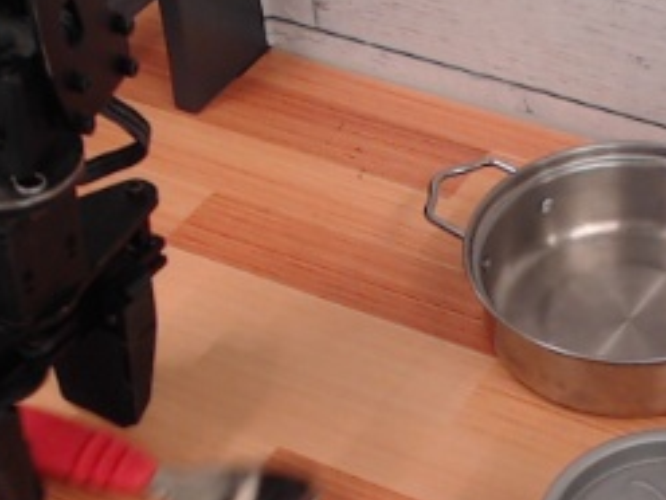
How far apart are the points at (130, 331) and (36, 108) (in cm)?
9.5
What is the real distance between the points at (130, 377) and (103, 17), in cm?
12.1
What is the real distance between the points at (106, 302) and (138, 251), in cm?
2.3
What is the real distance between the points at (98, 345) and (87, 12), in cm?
12.3
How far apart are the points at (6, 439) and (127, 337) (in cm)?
5.0
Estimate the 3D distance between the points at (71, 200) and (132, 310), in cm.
5.0
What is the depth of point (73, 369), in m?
0.480
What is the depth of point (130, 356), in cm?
46.3
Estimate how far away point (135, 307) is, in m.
0.455
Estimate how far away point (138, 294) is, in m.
0.453
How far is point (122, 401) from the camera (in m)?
0.478
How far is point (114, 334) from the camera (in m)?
0.459
